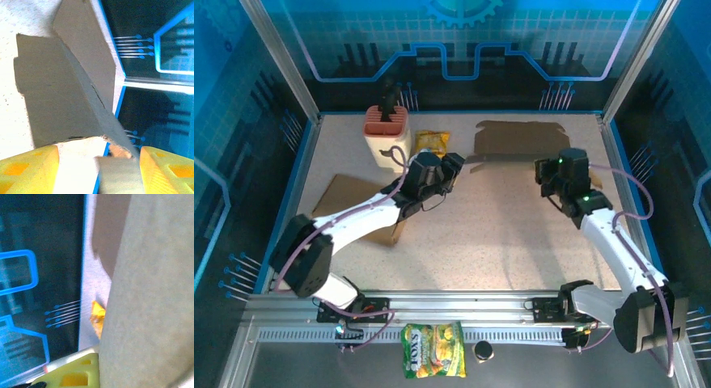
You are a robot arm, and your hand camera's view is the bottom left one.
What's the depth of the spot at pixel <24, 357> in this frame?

29.3 inches

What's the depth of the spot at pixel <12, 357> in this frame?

27.8 inches

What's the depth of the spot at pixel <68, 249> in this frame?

21.8 inches

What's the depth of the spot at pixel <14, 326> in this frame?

24.4 inches

